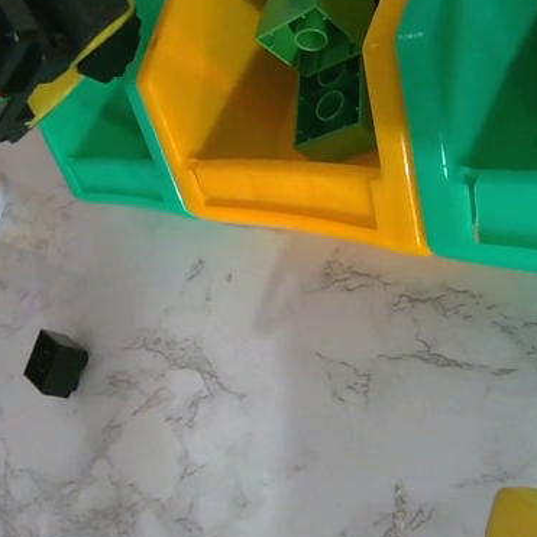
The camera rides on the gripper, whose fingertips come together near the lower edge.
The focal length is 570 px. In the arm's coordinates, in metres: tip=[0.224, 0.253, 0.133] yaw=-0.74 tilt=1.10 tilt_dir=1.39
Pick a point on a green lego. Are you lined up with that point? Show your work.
Green lego: pixel (316, 16)
Going straight down, the gripper lands at: (499, 532)
Error right in the picture: about -0.007 m
Error up in the picture: about 0.174 m
Picture right, in the arm's axes = (cos(yaw), sin(yaw)) = (cos(-0.74), sin(-0.74)) = (0.738, -0.674)
Picture up, in the arm's axes = (-sin(yaw), cos(yaw)) = (0.674, 0.738)
Move = error right * picture right + error up * picture up = -0.007 * (0.738, -0.674) + 0.174 * (0.674, 0.738) = (0.112, 0.133) m
Goal = tip + move = (0.224, 0.253) + (0.112, 0.133) = (0.336, 0.386) m
Length of the move = sqrt(0.112^2 + 0.133^2) = 0.174 m
Lined up (within 0.02 m)? 0.174 >= 0.02, so no
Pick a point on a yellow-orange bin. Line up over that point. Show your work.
Yellow-orange bin: pixel (216, 94)
Going straight down, the gripper lands at: (499, 532)
Error right in the picture: about -0.065 m
Error up in the picture: about 0.181 m
Picture right, in the arm's axes = (cos(yaw), sin(yaw)) = (cos(-0.74), sin(-0.74)) = (0.738, -0.674)
Picture up, in the arm's axes = (-sin(yaw), cos(yaw)) = (0.674, 0.738)
Move = error right * picture right + error up * picture up = -0.065 * (0.738, -0.674) + 0.181 * (0.674, 0.738) = (0.074, 0.177) m
Goal = tip + move = (0.224, 0.253) + (0.074, 0.177) = (0.298, 0.430) m
Length of the move = sqrt(0.074^2 + 0.177^2) = 0.192 m
Lined up before moving (within 0.02 m)? 0.192 >= 0.02, so no
